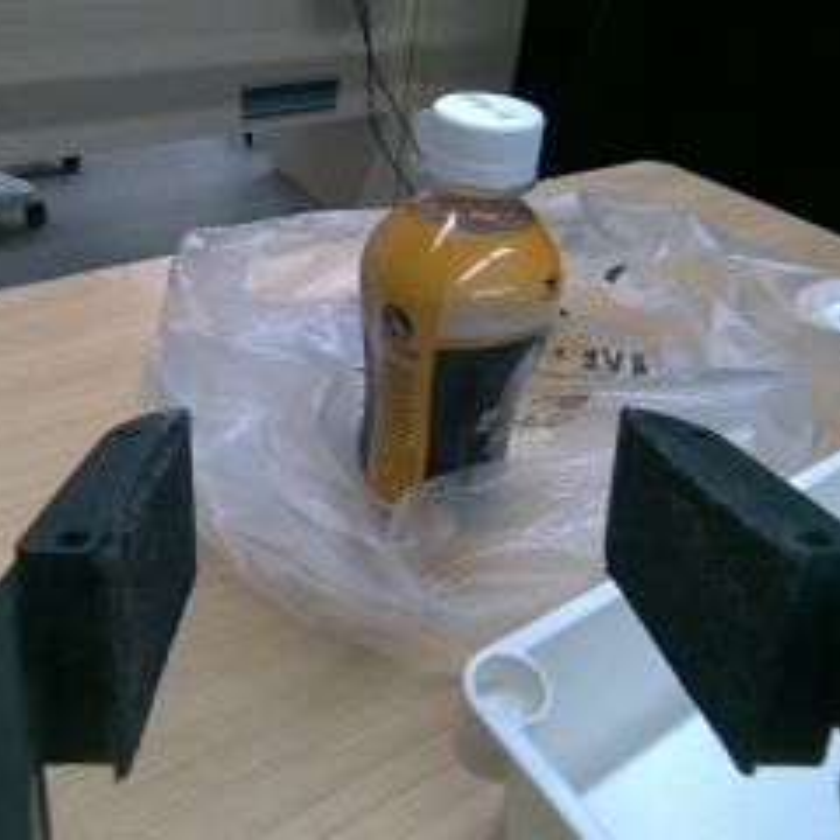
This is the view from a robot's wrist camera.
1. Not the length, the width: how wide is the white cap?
approx. 0.030 m
